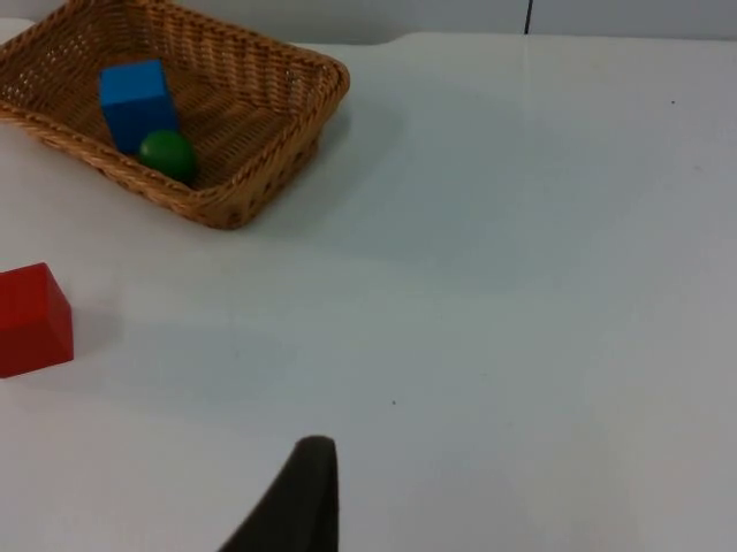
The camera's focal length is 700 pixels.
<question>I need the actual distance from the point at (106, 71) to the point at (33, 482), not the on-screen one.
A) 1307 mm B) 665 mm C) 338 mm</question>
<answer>C) 338 mm</answer>
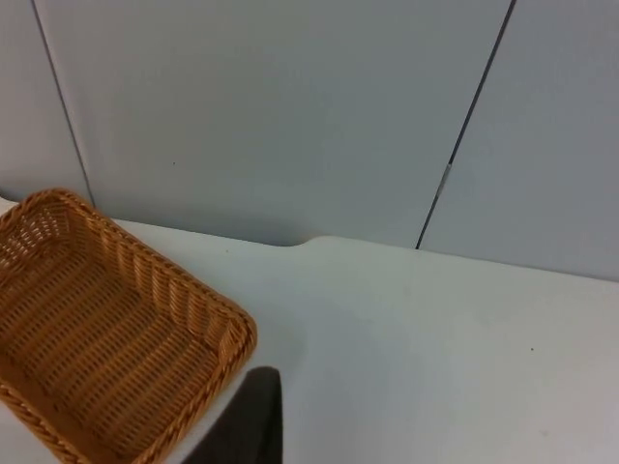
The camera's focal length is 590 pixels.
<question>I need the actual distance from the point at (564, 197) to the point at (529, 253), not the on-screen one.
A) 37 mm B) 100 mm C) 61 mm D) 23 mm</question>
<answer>B) 100 mm</answer>
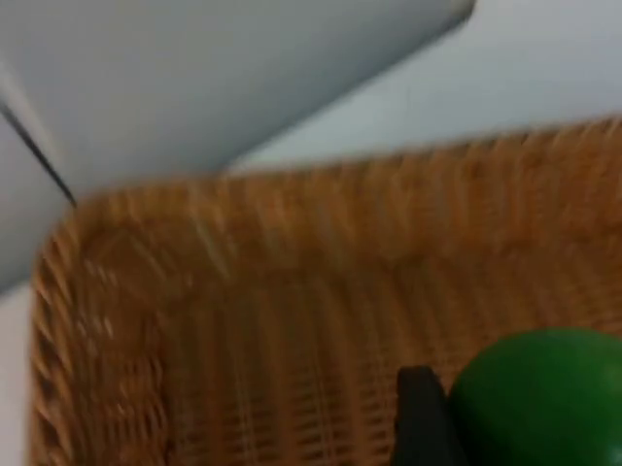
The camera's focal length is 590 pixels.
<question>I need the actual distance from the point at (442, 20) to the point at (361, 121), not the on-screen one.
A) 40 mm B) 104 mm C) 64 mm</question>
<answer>B) 104 mm</answer>
